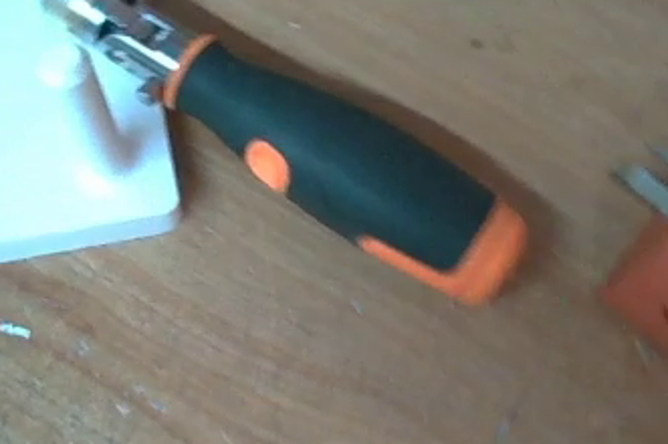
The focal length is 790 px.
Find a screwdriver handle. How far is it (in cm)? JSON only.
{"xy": [378, 186], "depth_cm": 22.9}
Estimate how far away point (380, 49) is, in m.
0.286
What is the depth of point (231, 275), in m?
0.250
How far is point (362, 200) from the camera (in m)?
0.229
